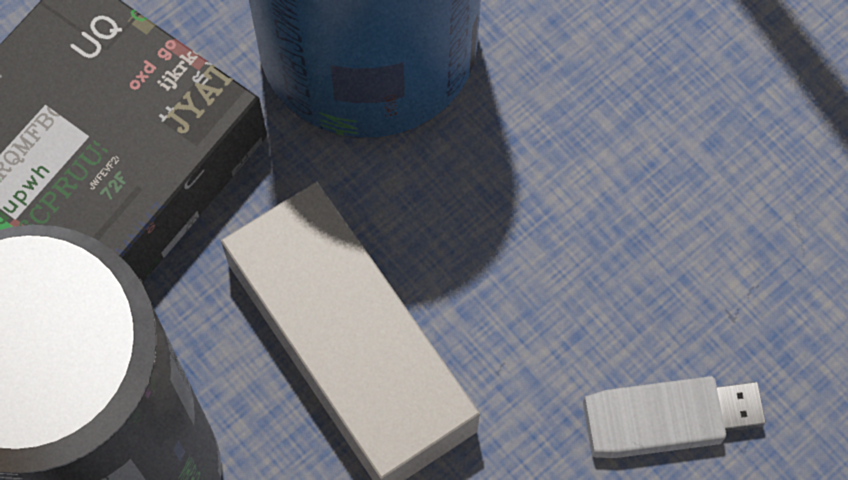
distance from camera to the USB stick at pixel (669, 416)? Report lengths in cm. I'd say 47.1 centimetres.
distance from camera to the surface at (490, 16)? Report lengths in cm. I'd say 52.1 centimetres.
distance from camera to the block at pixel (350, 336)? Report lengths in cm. I'd say 46.4 centimetres.
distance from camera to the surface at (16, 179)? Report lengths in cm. I'd say 47.1 centimetres.
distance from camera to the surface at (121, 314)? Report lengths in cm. I'd say 34.8 centimetres.
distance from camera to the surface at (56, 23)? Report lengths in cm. I'd say 48.7 centimetres.
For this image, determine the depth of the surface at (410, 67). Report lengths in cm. It's 46.3 centimetres away.
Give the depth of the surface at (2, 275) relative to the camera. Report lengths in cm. The surface at (2, 275) sits about 35.1 centimetres away.
